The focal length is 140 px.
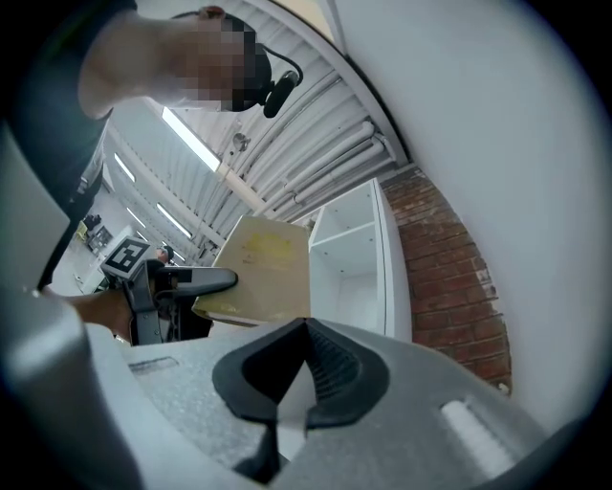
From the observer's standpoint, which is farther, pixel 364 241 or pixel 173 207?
pixel 173 207

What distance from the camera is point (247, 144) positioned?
1.24m

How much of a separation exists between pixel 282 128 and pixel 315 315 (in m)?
1.81

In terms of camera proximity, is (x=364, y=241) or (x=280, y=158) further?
(x=280, y=158)

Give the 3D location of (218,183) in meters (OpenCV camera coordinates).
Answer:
(-1.537, -1.048, 2.196)

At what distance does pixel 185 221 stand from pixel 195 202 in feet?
4.17

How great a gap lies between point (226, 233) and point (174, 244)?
338.7 centimetres

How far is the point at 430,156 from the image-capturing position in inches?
22.12

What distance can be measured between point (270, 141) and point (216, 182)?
4.414 feet

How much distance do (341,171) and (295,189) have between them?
56.9 centimetres

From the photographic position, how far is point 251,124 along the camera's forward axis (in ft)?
4.52

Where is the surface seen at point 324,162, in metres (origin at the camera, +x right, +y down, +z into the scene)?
(0.159, -0.708, 1.161)

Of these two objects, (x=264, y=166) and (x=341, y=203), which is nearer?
(x=341, y=203)

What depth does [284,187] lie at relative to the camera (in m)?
1.49

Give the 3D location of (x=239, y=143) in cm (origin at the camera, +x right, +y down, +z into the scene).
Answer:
(-66.1, -99.0, 118.7)

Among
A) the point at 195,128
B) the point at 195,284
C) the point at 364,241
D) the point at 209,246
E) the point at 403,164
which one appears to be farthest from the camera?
the point at 209,246

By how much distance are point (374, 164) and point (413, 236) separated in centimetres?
77.7

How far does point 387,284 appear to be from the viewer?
25.6 centimetres

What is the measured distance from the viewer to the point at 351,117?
43.85 inches

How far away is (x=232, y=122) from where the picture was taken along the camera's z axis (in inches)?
53.85

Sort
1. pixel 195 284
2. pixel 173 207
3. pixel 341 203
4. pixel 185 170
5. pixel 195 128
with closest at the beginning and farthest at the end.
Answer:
1. pixel 195 284
2. pixel 341 203
3. pixel 195 128
4. pixel 185 170
5. pixel 173 207

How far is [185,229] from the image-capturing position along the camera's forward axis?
3.25 metres

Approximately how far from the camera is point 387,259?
29.3 centimetres
